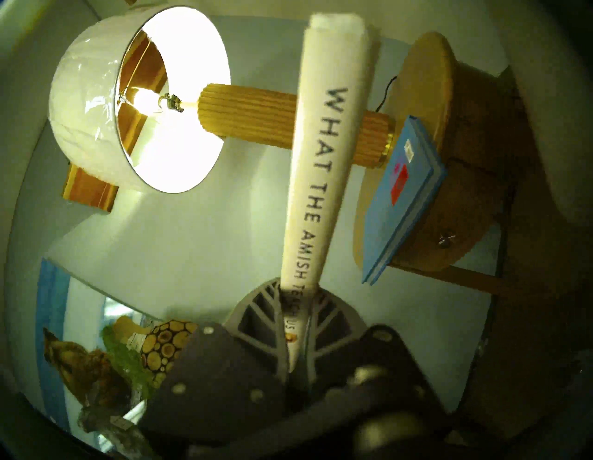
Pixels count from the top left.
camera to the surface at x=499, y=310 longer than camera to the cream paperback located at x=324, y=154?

Yes

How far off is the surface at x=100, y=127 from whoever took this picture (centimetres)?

Looks like 34.4 cm.

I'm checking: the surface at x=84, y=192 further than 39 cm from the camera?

Yes

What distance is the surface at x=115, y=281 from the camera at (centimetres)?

Estimated at 82.8 cm.

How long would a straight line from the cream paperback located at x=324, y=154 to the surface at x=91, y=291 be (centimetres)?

Just about 120.3 cm.

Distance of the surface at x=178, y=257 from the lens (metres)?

I'd say 0.828 m.

